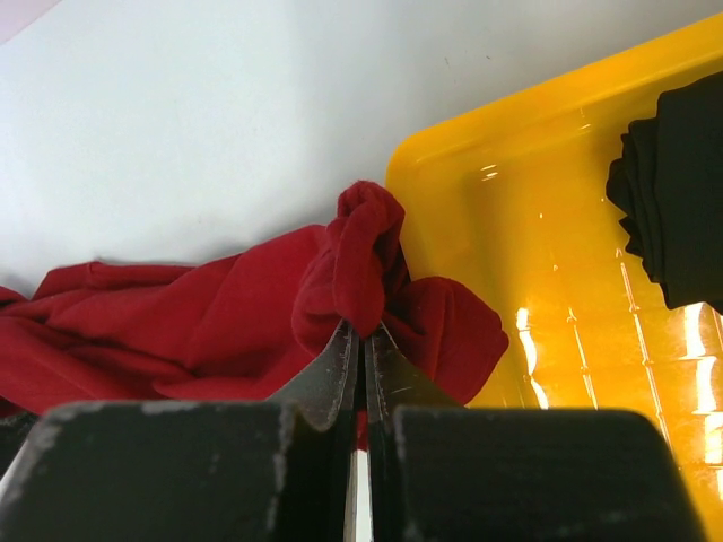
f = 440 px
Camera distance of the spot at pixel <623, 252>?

19.4 cm

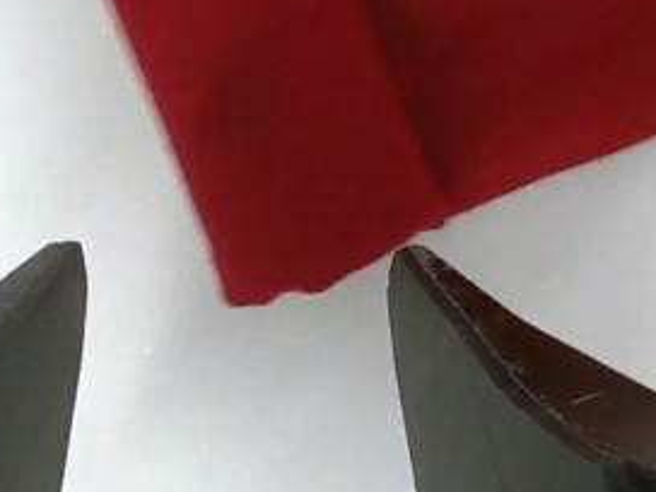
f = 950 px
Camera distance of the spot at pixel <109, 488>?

22.5 cm

